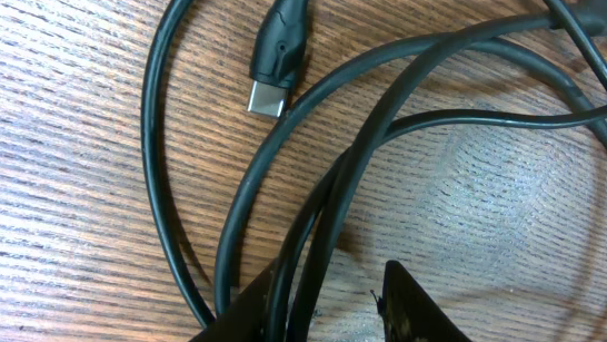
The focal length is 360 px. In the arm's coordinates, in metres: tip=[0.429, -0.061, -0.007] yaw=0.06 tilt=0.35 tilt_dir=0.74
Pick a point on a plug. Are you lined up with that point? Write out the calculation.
Plug: at (279, 47)
Going straight down, the gripper lands at: (331, 264)
Gap right in the picture ≈ -0.014 m
Gap up in the picture ≈ 0.058 m
Picture right, in the arm's axes = (cos(yaw), sin(yaw)) = (cos(0.06), sin(0.06)) = (0.998, 0.060)
Picture up, in the arm's axes = (-sin(yaw), cos(yaw)) = (-0.060, 0.998)
Move = gap right × picture right + gap up × picture up = -0.014 × (0.998, 0.060) + 0.058 × (-0.060, 0.998) = (-0.017, 0.057) m
Goal = tip + move = (0.429, -0.061) + (-0.017, 0.057) = (0.412, -0.004) m
Length of the move = √((-0.017)² + 0.057²) = 0.059 m
Lined up (within 0.02 m)? 0.059 ≥ 0.02, so no
